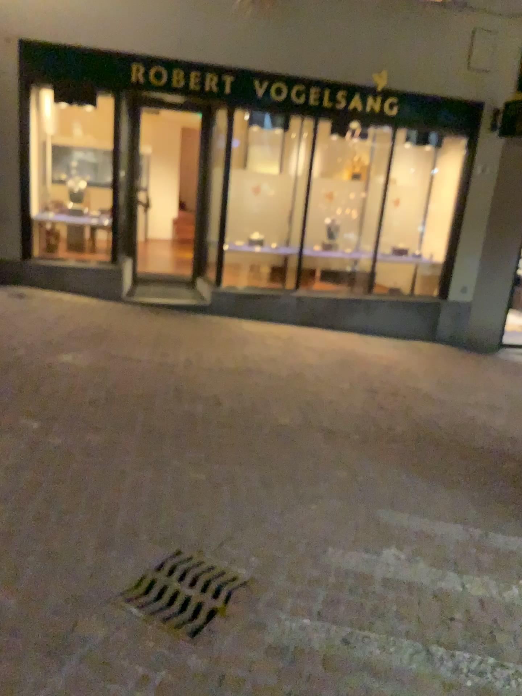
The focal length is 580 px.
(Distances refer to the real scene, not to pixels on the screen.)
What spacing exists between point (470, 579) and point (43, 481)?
215cm

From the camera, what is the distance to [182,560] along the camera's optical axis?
2.56 meters

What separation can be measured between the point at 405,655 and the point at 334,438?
242 cm

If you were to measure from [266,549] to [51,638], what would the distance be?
109 cm

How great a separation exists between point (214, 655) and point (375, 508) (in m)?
1.64

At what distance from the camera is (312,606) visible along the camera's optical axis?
7.71 feet

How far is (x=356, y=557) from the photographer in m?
2.80

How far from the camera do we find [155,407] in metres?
4.42

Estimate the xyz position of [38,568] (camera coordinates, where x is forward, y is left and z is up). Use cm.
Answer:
(230, 87, -90)

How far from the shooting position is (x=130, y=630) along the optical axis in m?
2.06

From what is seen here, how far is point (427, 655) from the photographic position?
2133 mm

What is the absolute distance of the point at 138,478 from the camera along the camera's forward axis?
10.6 ft

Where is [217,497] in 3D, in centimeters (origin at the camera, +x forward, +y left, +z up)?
(319, 23, -86)

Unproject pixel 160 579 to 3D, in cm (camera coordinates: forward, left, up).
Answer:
(239, 41, -98)

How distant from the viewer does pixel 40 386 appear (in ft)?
14.4

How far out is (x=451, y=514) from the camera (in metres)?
3.55
